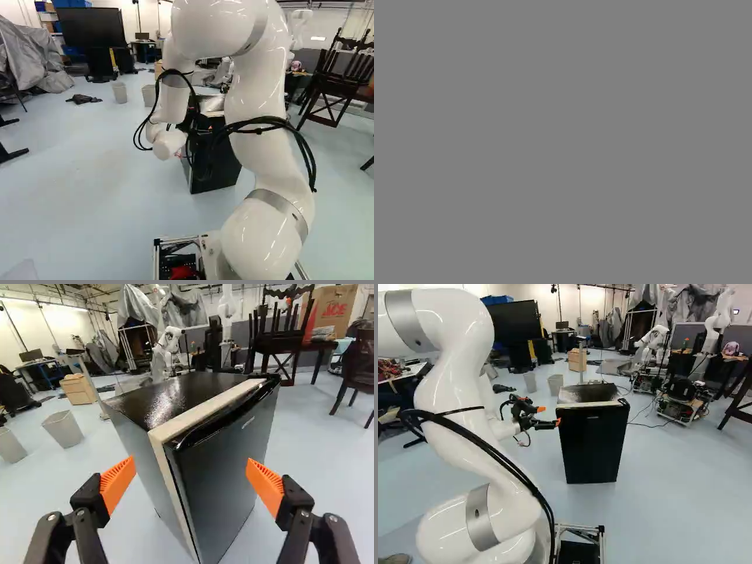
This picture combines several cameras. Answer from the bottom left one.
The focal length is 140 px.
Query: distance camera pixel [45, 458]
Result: ~1.58 m
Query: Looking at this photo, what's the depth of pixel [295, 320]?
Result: ~1.80 m
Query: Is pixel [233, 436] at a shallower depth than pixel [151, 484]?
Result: yes
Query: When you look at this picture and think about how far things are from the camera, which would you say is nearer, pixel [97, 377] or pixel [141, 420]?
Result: pixel [141, 420]
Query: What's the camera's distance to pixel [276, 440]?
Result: ~1.40 m
